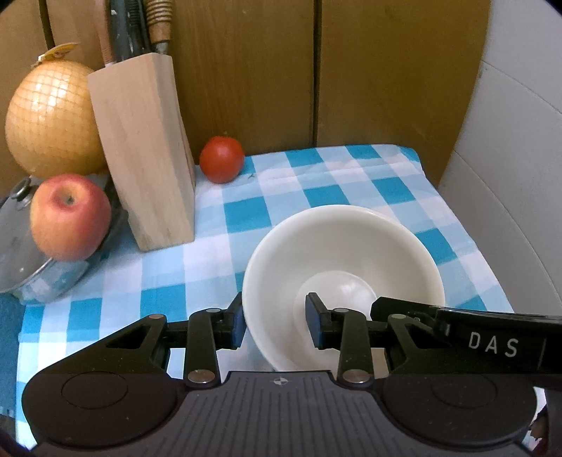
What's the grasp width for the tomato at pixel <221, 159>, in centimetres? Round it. Approx. 6 cm.
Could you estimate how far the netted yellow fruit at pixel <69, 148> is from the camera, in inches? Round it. Approx. 8 in.
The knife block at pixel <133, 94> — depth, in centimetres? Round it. Approx. 19 cm.
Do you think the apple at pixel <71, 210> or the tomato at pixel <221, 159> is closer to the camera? The apple.
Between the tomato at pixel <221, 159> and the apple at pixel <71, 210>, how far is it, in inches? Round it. Approx. 8 in.
